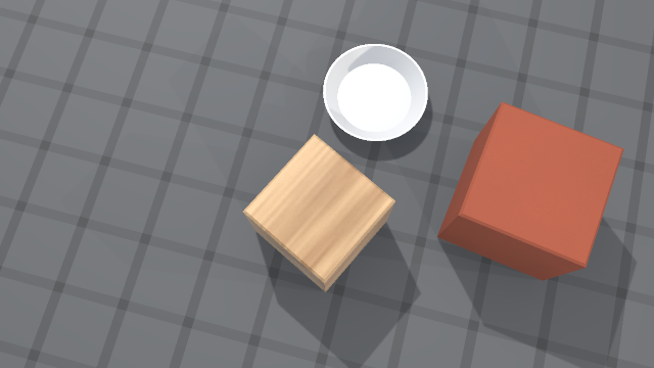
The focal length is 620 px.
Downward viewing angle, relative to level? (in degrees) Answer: 75
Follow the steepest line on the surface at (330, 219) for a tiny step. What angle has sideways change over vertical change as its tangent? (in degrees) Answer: 90
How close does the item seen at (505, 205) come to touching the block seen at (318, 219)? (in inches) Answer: 1
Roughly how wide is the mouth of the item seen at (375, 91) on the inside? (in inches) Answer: 2
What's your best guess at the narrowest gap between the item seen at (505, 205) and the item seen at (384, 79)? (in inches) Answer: 1
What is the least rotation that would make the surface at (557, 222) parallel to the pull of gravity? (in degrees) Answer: 90
